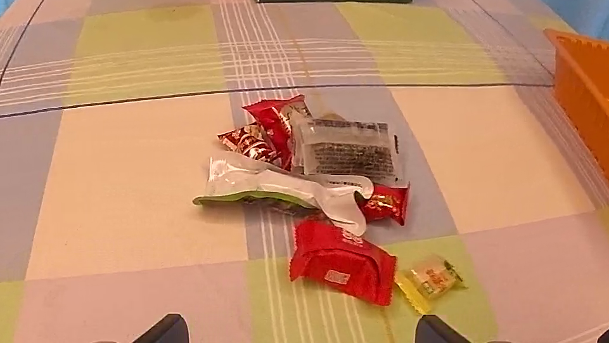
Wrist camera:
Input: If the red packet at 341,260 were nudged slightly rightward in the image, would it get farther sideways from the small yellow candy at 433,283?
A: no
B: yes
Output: A: no
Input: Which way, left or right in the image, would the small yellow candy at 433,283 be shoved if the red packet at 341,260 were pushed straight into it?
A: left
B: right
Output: B: right
